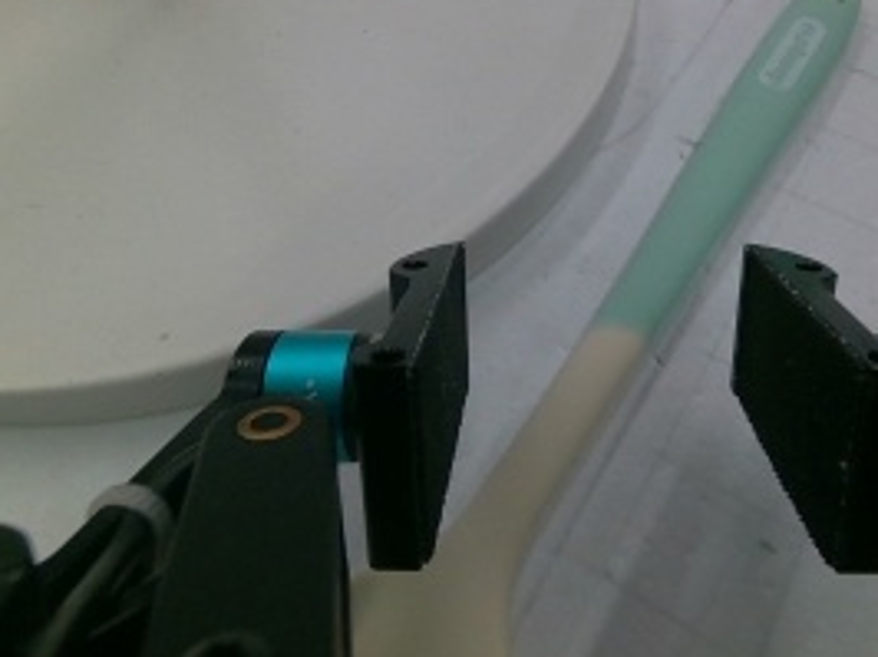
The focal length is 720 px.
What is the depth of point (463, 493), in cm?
10.8
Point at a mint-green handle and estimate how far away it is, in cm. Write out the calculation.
Location: (780, 80)
Edges: (703, 139), (761, 177)
Size in the image = sqrt((761 - 703)^2 + (177 - 139)^2) = 69 px
Actual size ≈ 1.3 cm
Distance = focal length * actual size / size in the image = 720 * 1.3 / 69 = 13.6 cm
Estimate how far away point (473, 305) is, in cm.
12.5
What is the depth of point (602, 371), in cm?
11.8
